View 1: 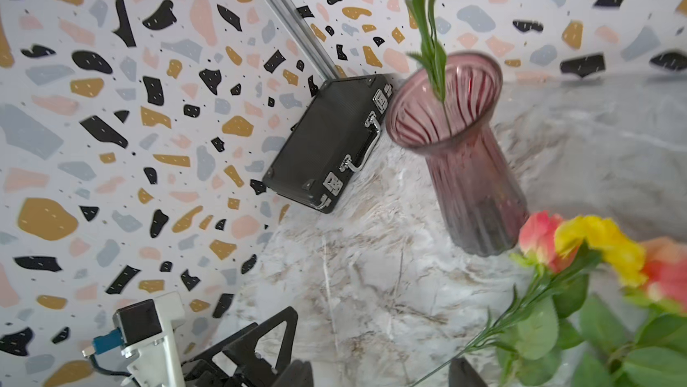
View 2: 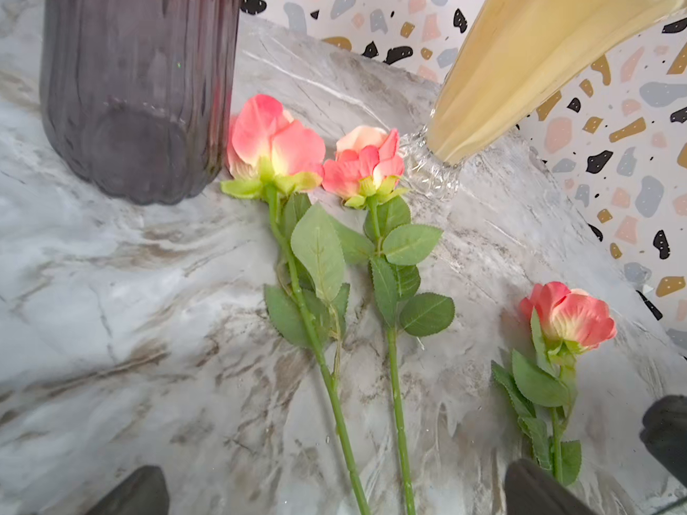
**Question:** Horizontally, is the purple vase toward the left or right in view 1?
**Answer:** Right.

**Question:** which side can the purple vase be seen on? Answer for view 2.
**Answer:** Left.

